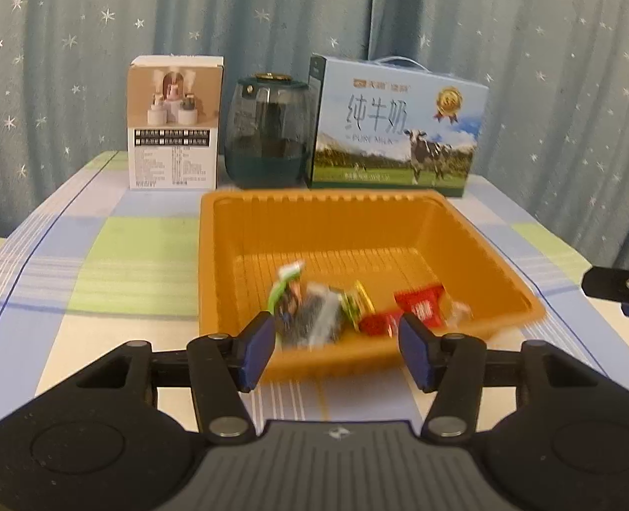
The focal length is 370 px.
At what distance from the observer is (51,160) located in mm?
665

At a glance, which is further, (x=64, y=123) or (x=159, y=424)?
(x=64, y=123)

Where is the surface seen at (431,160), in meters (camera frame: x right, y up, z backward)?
(0.188, 0.153, -0.566)

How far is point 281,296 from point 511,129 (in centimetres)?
76.4

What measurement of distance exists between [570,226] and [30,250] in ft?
4.458

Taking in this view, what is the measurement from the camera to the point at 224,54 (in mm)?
634

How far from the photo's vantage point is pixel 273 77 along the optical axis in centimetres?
47.3

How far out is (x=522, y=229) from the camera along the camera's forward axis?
540 mm

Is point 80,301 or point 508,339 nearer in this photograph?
point 80,301

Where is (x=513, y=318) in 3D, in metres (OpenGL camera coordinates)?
(0.157, -0.053, -0.264)

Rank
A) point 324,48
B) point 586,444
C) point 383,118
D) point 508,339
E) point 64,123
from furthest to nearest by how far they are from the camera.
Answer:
point 64,123
point 324,48
point 383,118
point 508,339
point 586,444

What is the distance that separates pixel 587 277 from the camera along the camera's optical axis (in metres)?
0.178

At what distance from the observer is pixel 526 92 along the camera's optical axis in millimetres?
715

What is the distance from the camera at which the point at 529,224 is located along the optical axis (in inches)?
22.14

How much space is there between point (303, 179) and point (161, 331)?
35.9cm

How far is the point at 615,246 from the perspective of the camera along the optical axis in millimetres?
947

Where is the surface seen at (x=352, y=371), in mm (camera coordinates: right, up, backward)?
(28, -90, -278)

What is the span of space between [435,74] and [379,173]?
18.0cm

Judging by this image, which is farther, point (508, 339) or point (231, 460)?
point (508, 339)

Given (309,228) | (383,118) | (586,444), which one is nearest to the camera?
(586,444)

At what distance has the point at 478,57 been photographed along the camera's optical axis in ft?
2.168

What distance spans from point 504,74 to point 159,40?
734mm

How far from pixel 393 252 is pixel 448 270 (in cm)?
7.3
